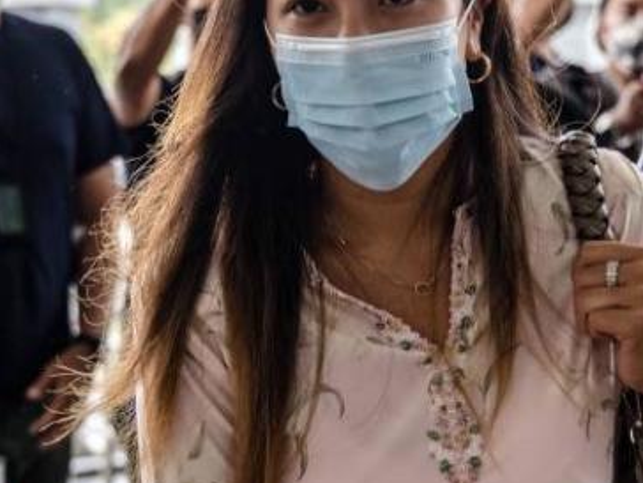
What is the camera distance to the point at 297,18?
212 cm

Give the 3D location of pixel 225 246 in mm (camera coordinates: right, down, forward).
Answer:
(-92, 5, 2163)

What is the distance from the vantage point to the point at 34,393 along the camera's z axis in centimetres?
459

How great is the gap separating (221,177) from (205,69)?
0.11m

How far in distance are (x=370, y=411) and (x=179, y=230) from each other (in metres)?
0.28

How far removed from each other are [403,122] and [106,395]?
0.39 meters

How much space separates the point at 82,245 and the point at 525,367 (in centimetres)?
297

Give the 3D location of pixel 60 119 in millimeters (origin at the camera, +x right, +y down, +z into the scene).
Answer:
(-543, -254, 4739)

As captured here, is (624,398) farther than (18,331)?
No

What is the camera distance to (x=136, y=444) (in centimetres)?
225

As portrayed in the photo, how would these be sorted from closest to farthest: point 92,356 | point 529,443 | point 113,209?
point 529,443 → point 113,209 → point 92,356

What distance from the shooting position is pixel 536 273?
6.98 ft

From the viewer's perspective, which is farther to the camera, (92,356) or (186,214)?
(92,356)

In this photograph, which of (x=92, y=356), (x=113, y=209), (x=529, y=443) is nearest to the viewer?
(x=529, y=443)

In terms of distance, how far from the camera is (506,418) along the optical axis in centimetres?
205

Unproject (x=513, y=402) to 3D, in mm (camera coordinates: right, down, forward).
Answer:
(175, 146, 2056)

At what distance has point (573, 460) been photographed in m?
2.06

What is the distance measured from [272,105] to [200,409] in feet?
1.07

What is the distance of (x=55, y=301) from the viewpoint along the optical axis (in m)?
4.74

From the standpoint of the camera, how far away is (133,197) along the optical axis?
235 centimetres

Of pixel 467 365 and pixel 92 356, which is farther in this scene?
pixel 92 356

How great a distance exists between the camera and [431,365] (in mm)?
2078

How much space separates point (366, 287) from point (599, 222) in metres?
0.23
